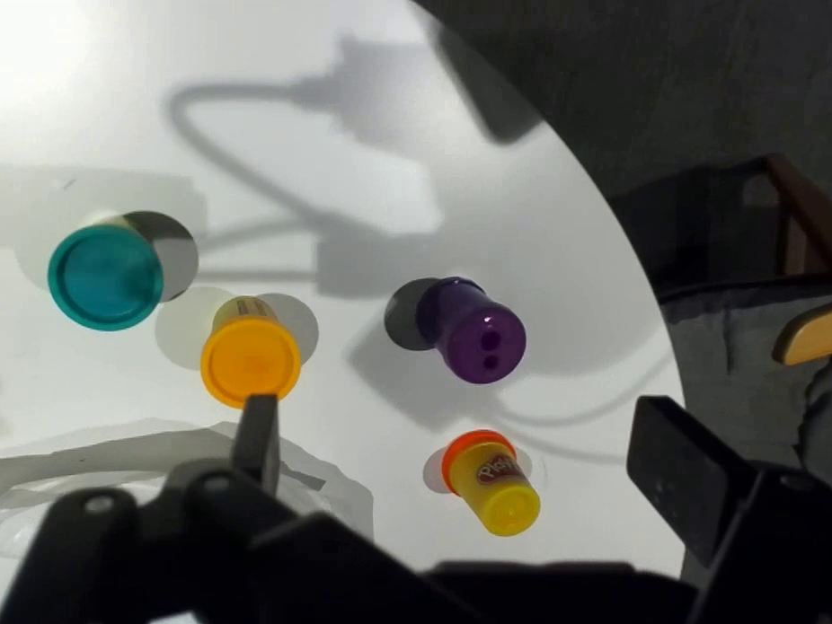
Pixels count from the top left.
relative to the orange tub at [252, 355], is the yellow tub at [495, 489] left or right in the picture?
Right
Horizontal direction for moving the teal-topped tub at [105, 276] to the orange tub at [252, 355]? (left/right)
Right
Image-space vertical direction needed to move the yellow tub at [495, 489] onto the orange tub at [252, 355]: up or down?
Up
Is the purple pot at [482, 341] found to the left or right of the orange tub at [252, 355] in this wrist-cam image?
Right
